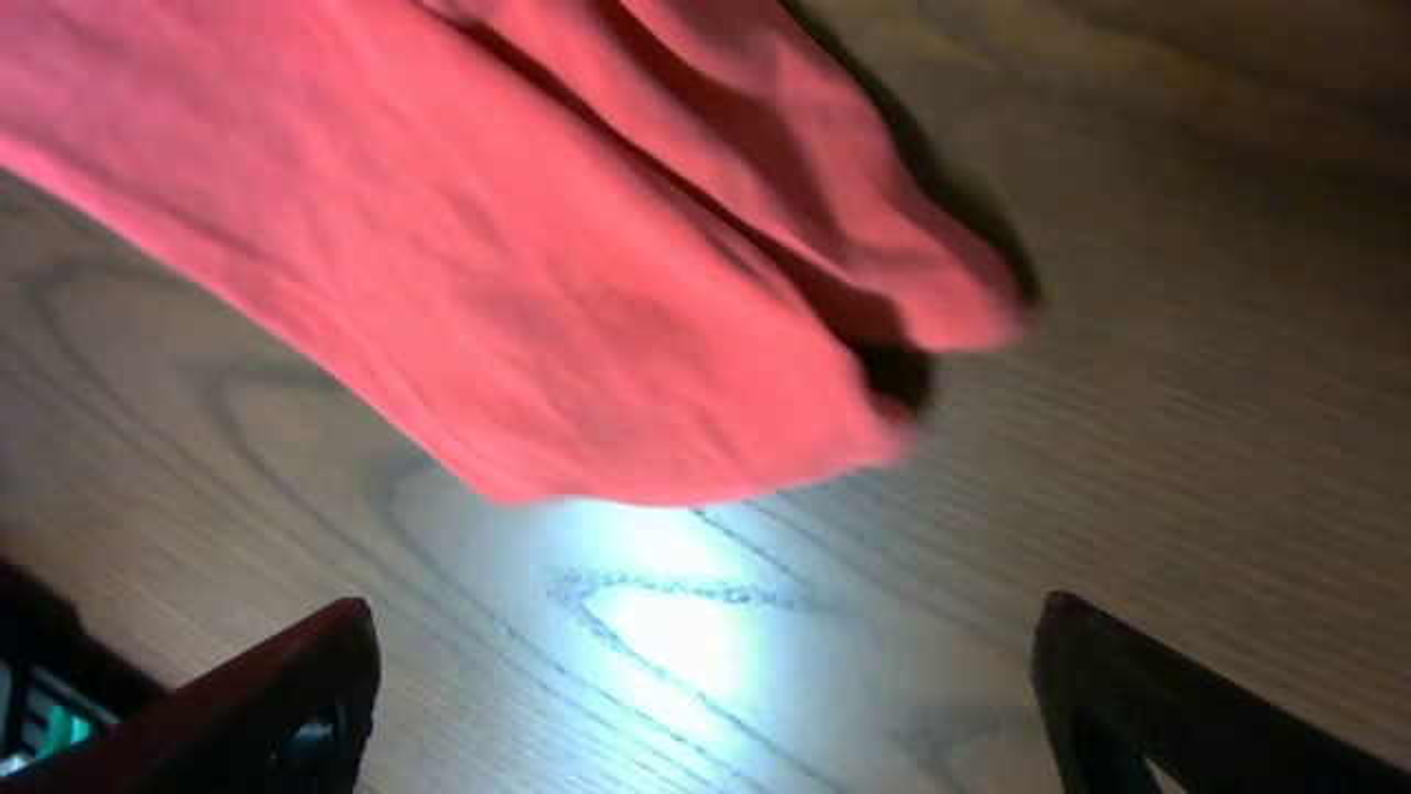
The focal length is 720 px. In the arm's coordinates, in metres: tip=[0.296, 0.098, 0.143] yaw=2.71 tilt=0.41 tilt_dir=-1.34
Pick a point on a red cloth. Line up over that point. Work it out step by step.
Red cloth: pixel (561, 208)
Where the gripper would land: (819, 450)
Gap right in the picture ≈ -0.090 m
Gap up in the picture ≈ 0.082 m
Picture right, in the arm's axes = (cos(yaw), sin(yaw)) = (cos(2.71), sin(2.71)) = (-0.908, 0.418)
Picture up, in the arm's axes = (-sin(yaw), cos(yaw)) = (-0.418, -0.908)
Move = gap right * picture right + gap up * picture up = -0.090 * (-0.908, 0.418) + 0.082 * (-0.418, -0.908) = (0.047, -0.112) m
Goal = tip + move = (0.296, 0.098) + (0.047, -0.112) = (0.343, -0.014) m
Distance to move = sqrt(0.047^2 + (-0.112)^2) = 0.121 m
Lined up to begin with (within 0.02 m)? 0.121 >= 0.02, so no
